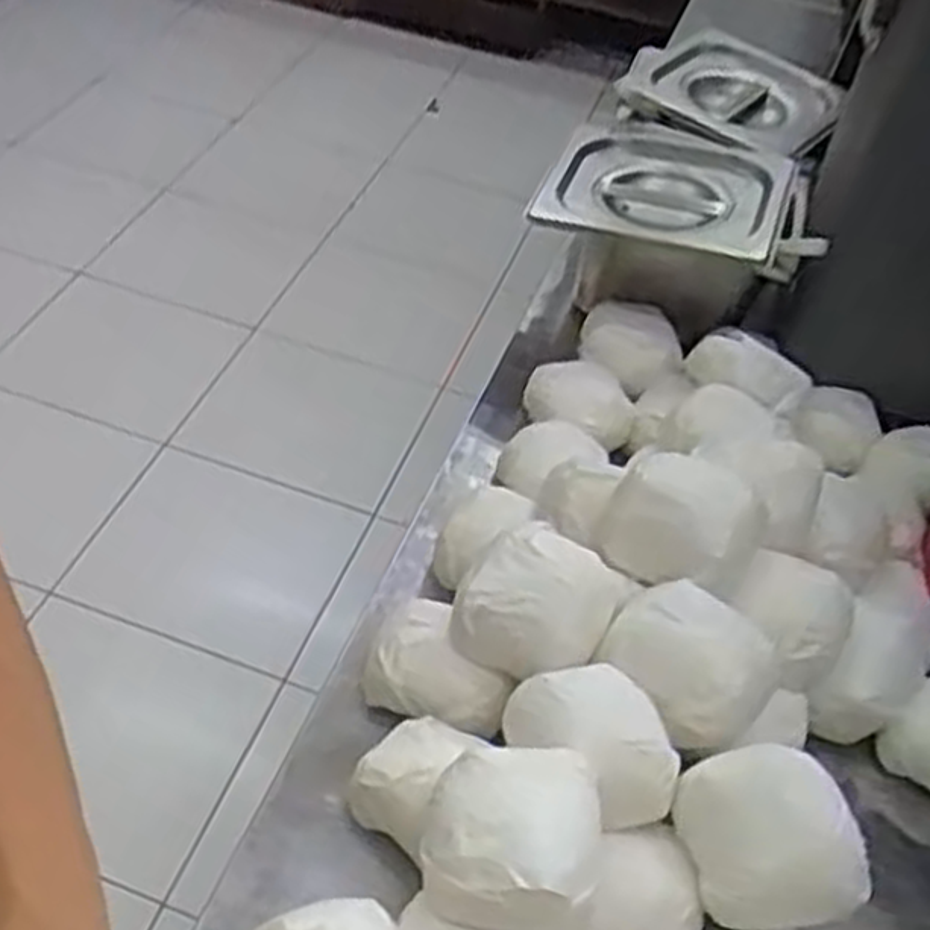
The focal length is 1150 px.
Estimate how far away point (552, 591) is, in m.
0.595
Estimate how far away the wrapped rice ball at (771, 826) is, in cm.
54.1
